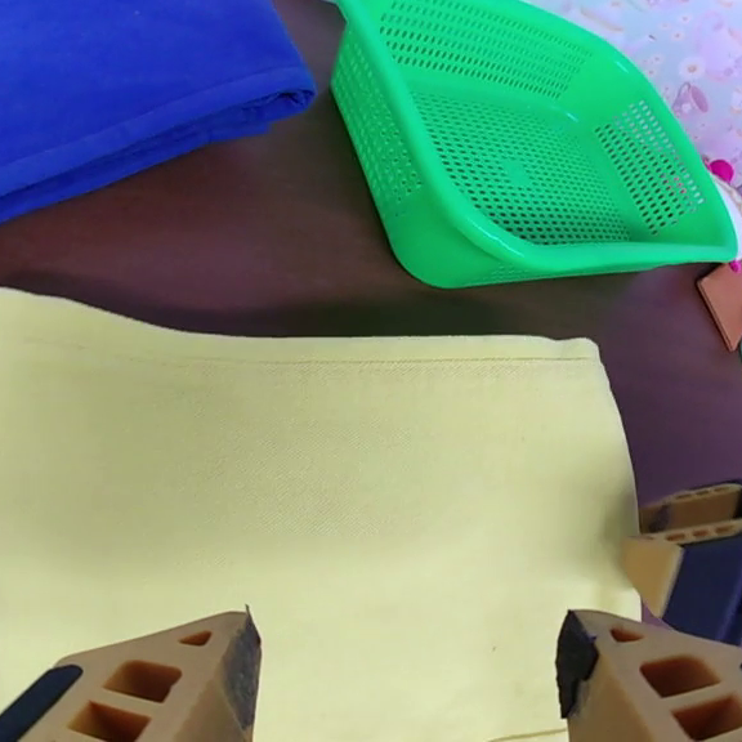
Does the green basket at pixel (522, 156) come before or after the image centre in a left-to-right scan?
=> After
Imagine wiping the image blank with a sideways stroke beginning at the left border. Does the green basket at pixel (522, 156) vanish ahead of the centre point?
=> No
